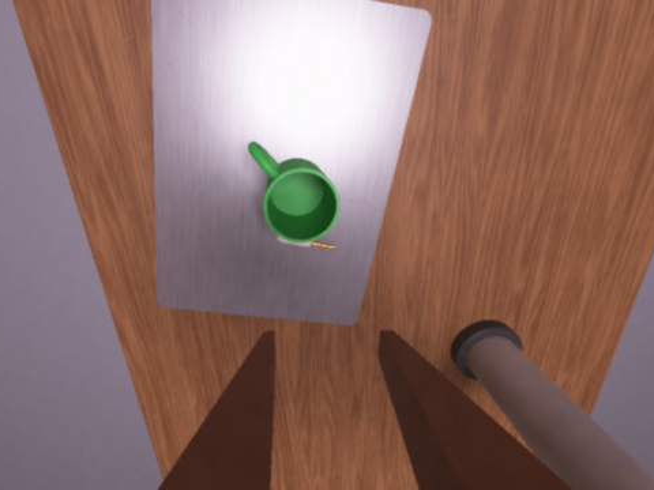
camera range to point (x=585, y=128): 15.2in
the mug at (x=297, y=198) distance to camera: 14.2in
the plug at (x=308, y=245) farther than point (x=322, y=29) by: 2.6in
point (x=338, y=404) vs point (x=301, y=169) farther: point (x=338, y=404)
point (x=292, y=149) z distance from camera: 13.5in
